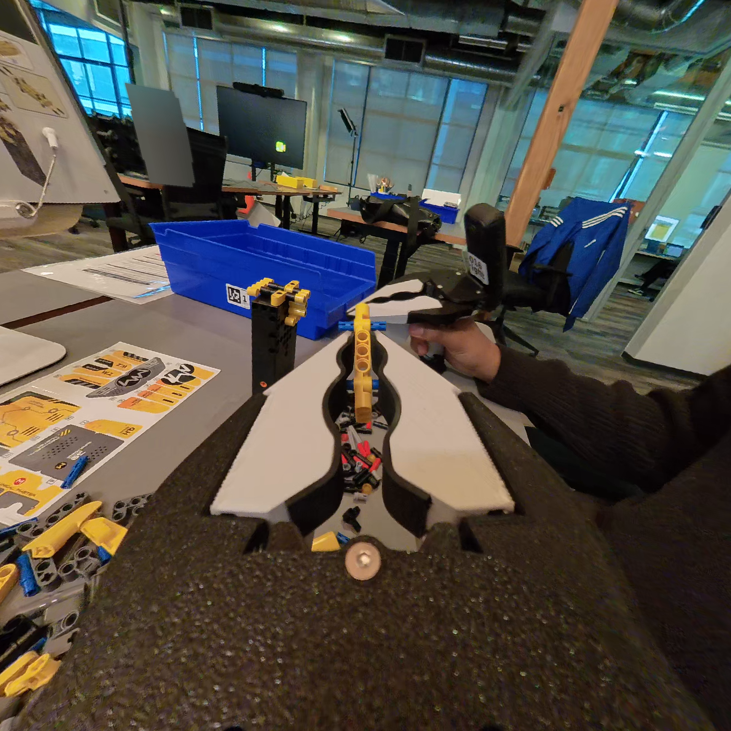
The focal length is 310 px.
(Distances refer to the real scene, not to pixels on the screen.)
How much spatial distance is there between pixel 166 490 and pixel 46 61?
44.5 centimetres

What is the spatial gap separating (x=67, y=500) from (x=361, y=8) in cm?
583.4

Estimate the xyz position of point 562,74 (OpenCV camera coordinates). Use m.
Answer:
(1.304, -1.928, 2.034)

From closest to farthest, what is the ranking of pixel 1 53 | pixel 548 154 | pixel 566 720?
pixel 566 720 < pixel 1 53 < pixel 548 154

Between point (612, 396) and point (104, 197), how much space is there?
1.945 feet

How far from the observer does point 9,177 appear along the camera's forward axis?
0.792 feet

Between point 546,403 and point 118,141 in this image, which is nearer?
point 546,403

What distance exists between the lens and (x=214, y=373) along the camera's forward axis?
33.6 centimetres

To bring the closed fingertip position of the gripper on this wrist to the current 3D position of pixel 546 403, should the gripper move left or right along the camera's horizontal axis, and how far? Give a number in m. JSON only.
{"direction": "right", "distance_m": 0.213}

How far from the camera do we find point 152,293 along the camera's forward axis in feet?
1.58

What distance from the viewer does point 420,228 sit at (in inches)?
61.16

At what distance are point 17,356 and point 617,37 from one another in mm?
4675

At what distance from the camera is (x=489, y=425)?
0.09m

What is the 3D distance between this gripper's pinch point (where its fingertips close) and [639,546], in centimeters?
24.8

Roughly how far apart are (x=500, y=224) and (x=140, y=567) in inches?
13.60

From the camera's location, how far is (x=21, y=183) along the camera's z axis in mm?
249

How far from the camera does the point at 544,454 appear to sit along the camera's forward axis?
16.12 inches

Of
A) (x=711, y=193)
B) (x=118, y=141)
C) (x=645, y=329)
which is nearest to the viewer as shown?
(x=118, y=141)

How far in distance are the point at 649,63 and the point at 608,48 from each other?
2.508ft

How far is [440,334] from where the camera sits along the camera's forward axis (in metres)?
0.36

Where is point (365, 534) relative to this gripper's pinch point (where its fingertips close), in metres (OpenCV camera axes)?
(0.000, 0.129, 0.056)

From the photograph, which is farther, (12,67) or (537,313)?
(537,313)

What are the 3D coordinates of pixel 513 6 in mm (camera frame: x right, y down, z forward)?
(1732, -4203, 3592)

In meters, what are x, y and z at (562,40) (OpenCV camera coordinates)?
(2.164, -3.557, 3.362)

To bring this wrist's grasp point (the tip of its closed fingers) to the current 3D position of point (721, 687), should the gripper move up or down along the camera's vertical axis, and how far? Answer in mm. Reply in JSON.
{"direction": "down", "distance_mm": 172}

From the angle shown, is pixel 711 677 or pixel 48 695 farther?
pixel 711 677

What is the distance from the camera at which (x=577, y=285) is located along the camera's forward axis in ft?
6.04
